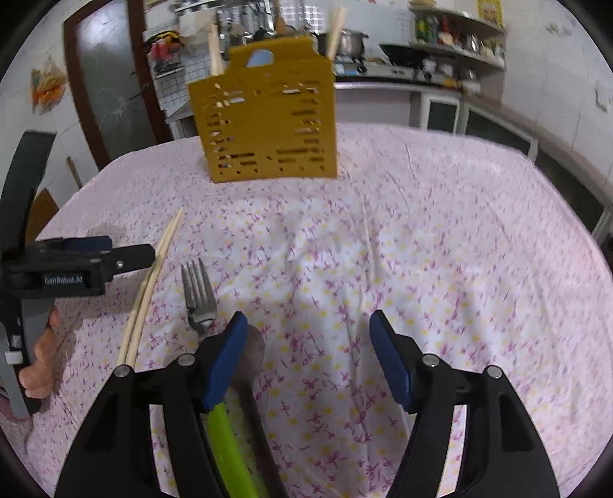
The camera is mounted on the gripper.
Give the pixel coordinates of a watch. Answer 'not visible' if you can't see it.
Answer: not visible
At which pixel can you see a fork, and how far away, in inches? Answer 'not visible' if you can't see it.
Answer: (198, 297), 6in
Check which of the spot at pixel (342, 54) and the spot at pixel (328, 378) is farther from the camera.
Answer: The spot at pixel (342, 54)
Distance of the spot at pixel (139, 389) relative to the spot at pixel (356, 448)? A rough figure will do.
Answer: 4in
